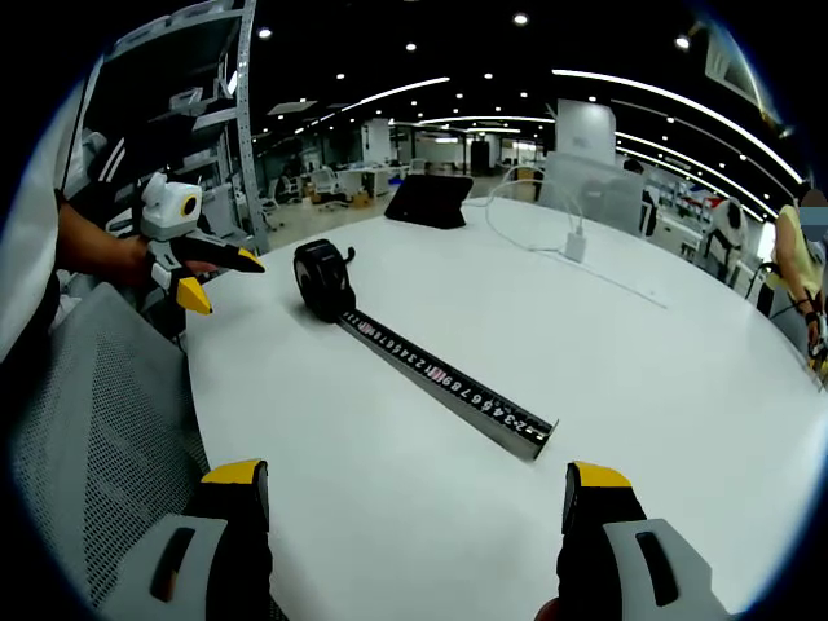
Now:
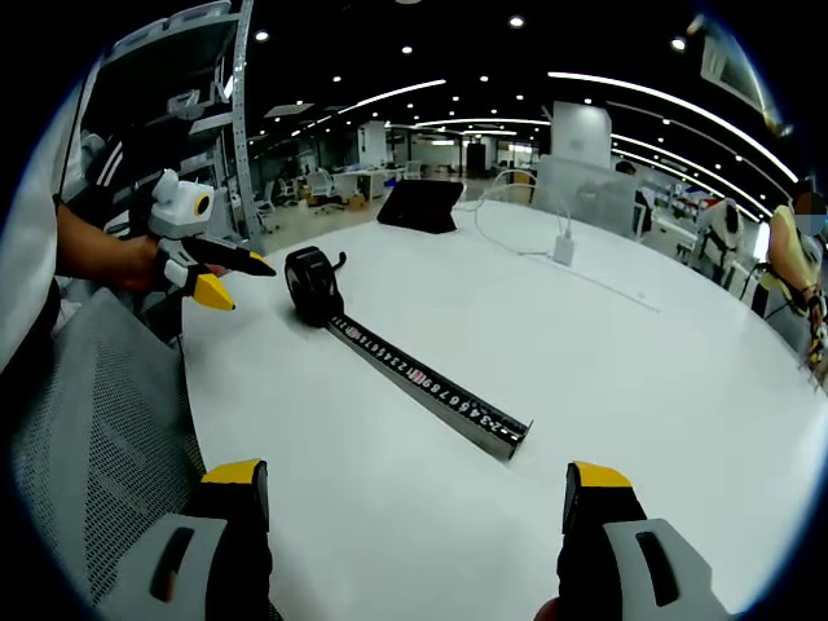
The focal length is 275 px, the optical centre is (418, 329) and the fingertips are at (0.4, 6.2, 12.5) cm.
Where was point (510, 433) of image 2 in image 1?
[536, 433]
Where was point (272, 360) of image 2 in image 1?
[278, 356]
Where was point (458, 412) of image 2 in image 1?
[481, 411]
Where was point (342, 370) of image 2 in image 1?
[353, 366]
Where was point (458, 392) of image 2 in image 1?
[480, 390]
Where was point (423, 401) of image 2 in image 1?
[443, 399]
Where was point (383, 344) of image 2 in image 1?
[399, 340]
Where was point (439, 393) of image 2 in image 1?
[460, 392]
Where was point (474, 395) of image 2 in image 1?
[496, 393]
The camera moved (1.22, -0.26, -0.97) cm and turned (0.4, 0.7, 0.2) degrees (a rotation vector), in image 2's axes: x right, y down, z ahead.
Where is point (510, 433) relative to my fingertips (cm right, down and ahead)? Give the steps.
In image 1: (536, 433)
Lens distortion: too large to triangulate
Depth by eye ≈ 17.3 cm
Right of the camera ≈ 6.4 cm
Down from the camera ≈ 7.3 cm
Offset = (right, down, depth) − fingertips = (6.4, 7.3, 17.3) − (0.4, 6.2, 12.5) = (6.0, 1.1, 4.8) cm
Would the fingertips close on that exact spot? no
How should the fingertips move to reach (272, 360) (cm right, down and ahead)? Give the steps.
In image 1: (278, 356)
Lens distortion: too large to triangulate
Depth by eye ≈ 26.3 cm
Right of the camera ≈ -15.6 cm
Down from the camera ≈ 3.3 cm
Offset = (right, down, depth) − fingertips = (-15.6, 3.3, 26.3) − (0.4, 6.2, 12.5) = (-16.0, -2.9, 13.8) cm
Would the fingertips close on that exact spot? no
